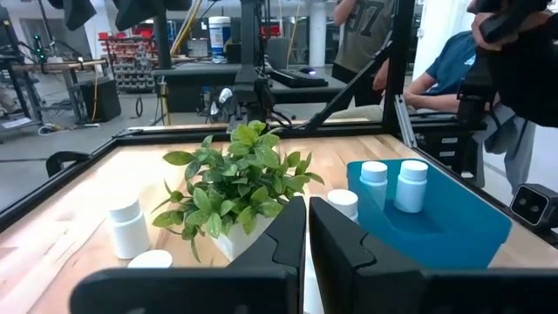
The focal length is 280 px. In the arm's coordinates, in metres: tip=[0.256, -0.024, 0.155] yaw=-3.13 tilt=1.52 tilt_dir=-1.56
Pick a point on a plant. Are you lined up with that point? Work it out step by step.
Plant: pixel (247, 187)
Going straight down, the gripper lands: below the image
Gap right in the image ≈ -0.045 m
Gap up in the image ≈ 0.152 m
Image right, in the arm's axes = (cos(yaw), sin(yaw)) = (cos(-3.13), sin(-3.13)) = (-1.000, -0.012)
Image up, in the arm's axes = (-sin(yaw), cos(yaw)) = (0.012, -1.000)
Move = gap right × image right + gap up × image up = -0.045 × (-1.000, -0.012) + 0.152 × (0.012, -1.000) = (0.047, -0.151) m
Goal = tip + move = (0.256, -0.024) + (0.047, -0.151) = (0.303, -0.175) m
Distance to move = √(0.047² + (-0.151)²) = 0.158 m
Lined up (within 0.02 m)? 0.158 ≥ 0.02, so no
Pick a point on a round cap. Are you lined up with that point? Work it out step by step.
Round cap: pixel (155, 258)
Going straight down, the gripper lands: below the image
Gap right in the image ≈ -0.117 m
Gap up in the image ≈ 0.088 m
Image right, in the arm's axes = (cos(yaw), sin(yaw)) = (cos(-3.13), sin(-3.13)) = (-1.000, -0.012)
Image up, in the arm's axes = (-sin(yaw), cos(yaw)) = (0.012, -1.000)
Move = gap right × image right + gap up × image up = -0.117 × (-1.000, -0.012) + 0.088 × (0.012, -1.000) = (0.118, -0.087) m
Goal = tip + move = (0.256, -0.024) + (0.118, -0.087) = (0.374, -0.111) m
Distance to move = √(0.118² + (-0.087)²) = 0.147 m
Lined up (within 0.02 m)? 0.147 ≥ 0.02, so no
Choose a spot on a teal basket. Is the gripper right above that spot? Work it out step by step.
Teal basket: pixel (452, 235)
Going straight down, the gripper lands: below the image
Gap right in the image ≈ 0.157 m
Gap up in the image ≈ 0.133 m
Image right, in the arm's axes = (cos(yaw), sin(yaw)) = (cos(-3.13), sin(-3.13)) = (-1.000, -0.012)
Image up, in the arm's axes = (-sin(yaw), cos(yaw)) = (0.012, -1.000)
Move = gap right × image right + gap up × image up = 0.157 × (-1.000, -0.012) + 0.133 × (0.012, -1.000) = (-0.155, -0.135) m
Goal = tip + move = (0.256, -0.024) + (-0.155, -0.135) = (0.101, -0.159) m
Distance to move = √((-0.155)² + (-0.135)²) = 0.206 m
Lined up (within 0.02 m)? 0.206 ≥ 0.02, so no
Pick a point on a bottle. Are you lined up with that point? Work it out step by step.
Bottle: pixel (411, 179)
Going straight down, the gripper lands: below the image
Gap right in the image ≈ 0.178 m
Gap up in the image ≈ 0.276 m
Image right, in the arm's axes = (cos(yaw), sin(yaw)) = (cos(-3.13), sin(-3.13)) = (-1.000, -0.012)
Image up, in the arm's axes = (-sin(yaw), cos(yaw)) = (0.012, -1.000)
Move = gap right × image right + gap up × image up = 0.178 × (-1.000, -0.012) + 0.276 × (0.012, -1.000) = (-0.175, -0.278) m
Goal = tip + move = (0.256, -0.024) + (-0.175, -0.278) = (0.081, -0.302) m
Distance to move = √((-0.175)² + (-0.278)²) = 0.328 m
Lined up (within 0.02 m)? 0.328 ≥ 0.02, so no
